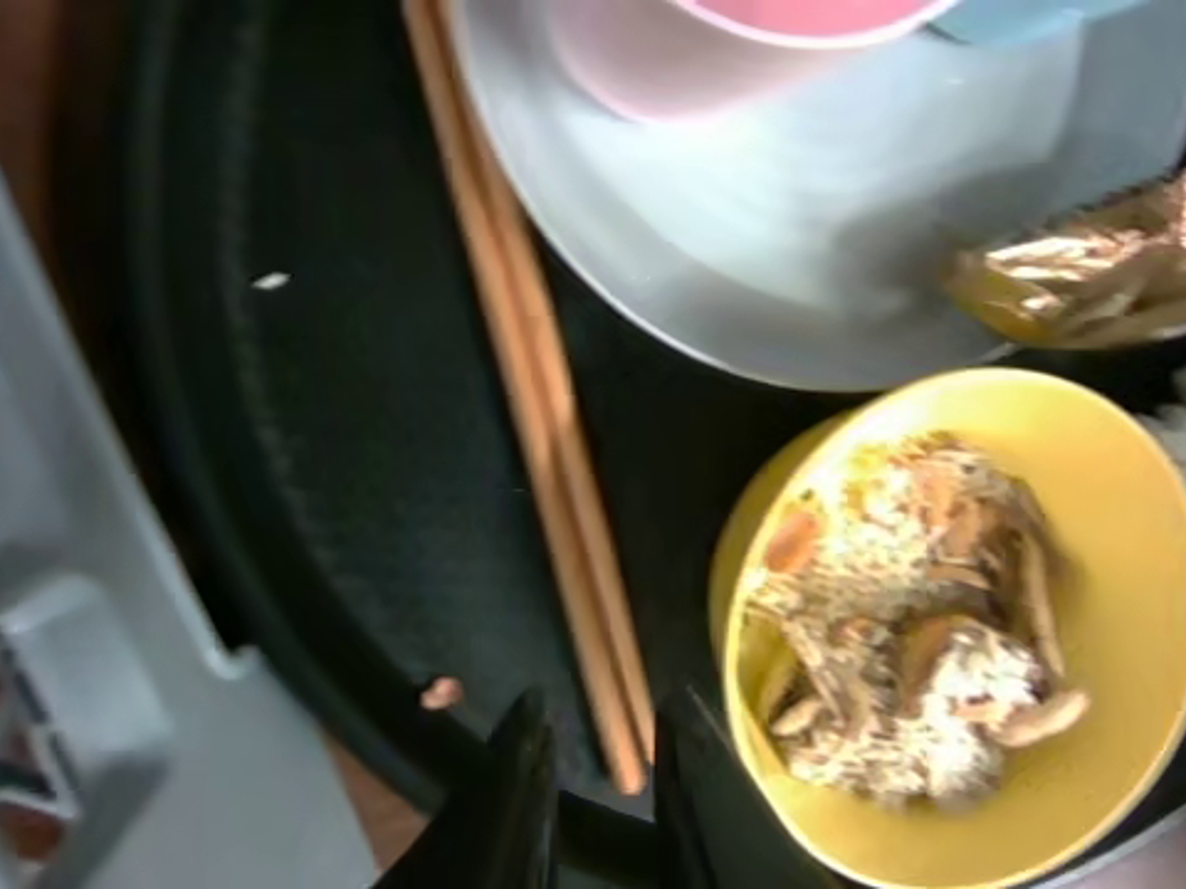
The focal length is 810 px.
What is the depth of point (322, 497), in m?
0.194
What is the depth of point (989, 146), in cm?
21.6
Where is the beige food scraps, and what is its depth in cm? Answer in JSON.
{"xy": [908, 645], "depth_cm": 20.8}
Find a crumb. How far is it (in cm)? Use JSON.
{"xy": [441, 692], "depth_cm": 20.4}
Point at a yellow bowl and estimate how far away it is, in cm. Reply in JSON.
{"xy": [1167, 569], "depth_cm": 19.3}
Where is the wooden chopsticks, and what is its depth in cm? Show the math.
Pixel: (525, 371)
Opposite edges: (508, 401), (572, 384)
Apparent span = √((572 − 508)² + (401 − 384)²) = 66 px
Actual span ≈ 1.7 cm
Distance from the camera = focal length × actual span ÷ apparent span = 810 × 1.7 ÷ 66 = 20.9 cm
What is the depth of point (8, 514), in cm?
12.8
